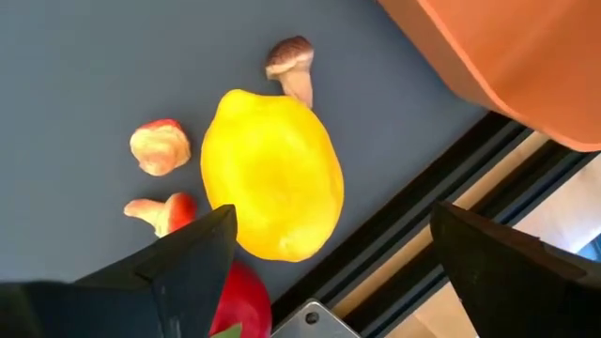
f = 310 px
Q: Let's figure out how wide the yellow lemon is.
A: around 2.6 inches
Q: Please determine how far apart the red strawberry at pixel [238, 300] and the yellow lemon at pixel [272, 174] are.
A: around 2.8 inches
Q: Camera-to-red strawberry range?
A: around 6.0 inches
